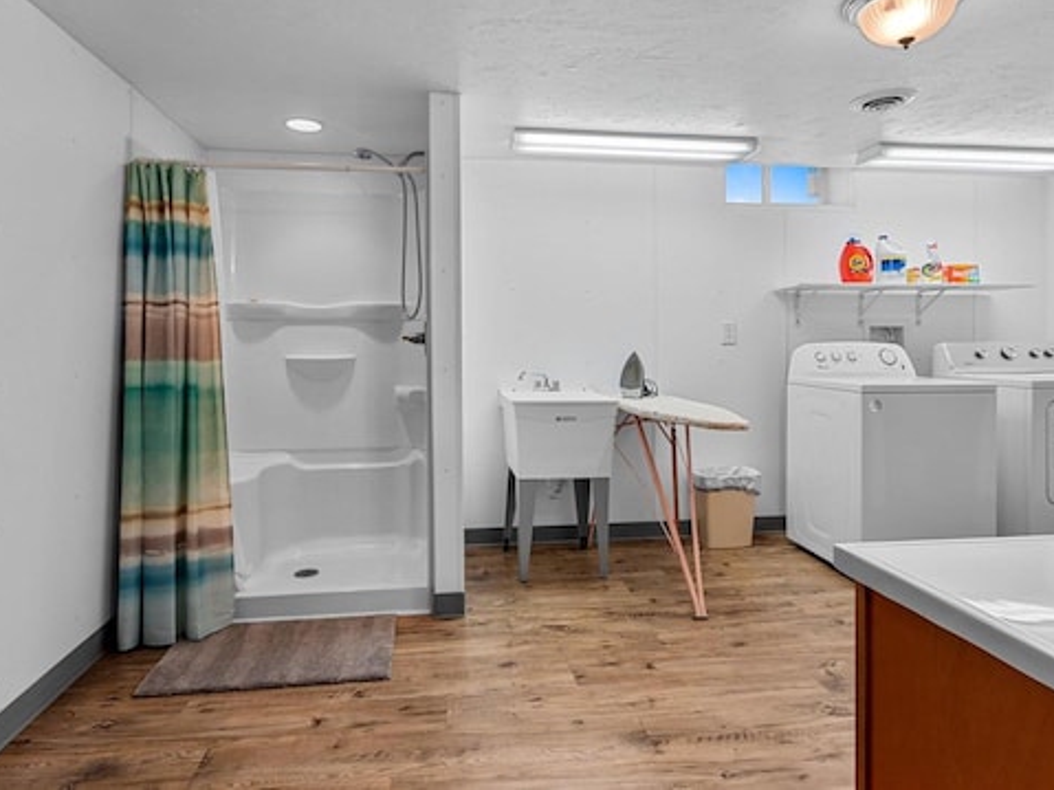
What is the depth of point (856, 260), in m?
3.863
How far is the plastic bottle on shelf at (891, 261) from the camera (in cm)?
394.3
